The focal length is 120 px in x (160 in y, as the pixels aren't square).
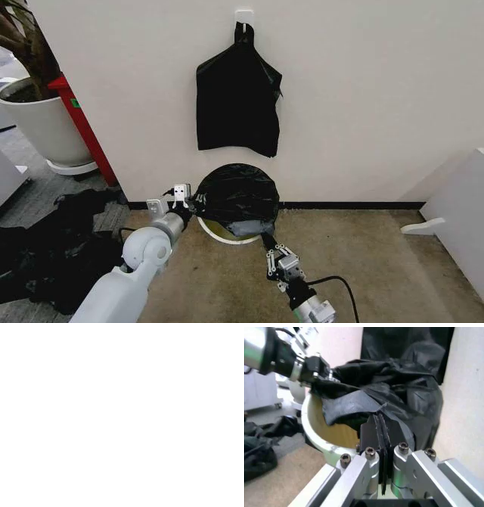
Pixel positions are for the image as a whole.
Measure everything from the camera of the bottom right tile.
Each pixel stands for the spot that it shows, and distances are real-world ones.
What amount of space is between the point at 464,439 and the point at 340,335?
1.898 feet

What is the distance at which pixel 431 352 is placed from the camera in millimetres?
359

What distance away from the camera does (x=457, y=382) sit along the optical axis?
381 mm

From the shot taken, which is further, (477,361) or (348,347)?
(348,347)

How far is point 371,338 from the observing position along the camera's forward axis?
0.450 m

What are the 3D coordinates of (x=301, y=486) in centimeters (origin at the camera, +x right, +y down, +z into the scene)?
(-27.8, 23.5, 55.2)

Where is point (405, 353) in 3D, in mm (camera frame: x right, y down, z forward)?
(151, -170, 427)

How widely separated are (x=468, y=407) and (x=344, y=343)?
0.503 m

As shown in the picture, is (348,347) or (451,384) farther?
(348,347)

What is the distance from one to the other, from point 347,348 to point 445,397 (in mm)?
419

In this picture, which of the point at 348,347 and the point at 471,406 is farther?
the point at 348,347

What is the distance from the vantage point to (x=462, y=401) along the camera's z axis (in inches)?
15.02

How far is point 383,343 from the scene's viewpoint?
44.8 centimetres

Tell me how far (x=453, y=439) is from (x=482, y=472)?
10.9 cm

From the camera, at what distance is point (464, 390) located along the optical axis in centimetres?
37.4

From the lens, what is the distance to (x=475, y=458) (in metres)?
0.393

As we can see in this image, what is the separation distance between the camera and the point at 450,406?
40.1 centimetres

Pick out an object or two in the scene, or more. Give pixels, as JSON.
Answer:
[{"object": "trash bin", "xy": [324, 436]}, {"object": "garbage bag", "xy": [394, 390]}]
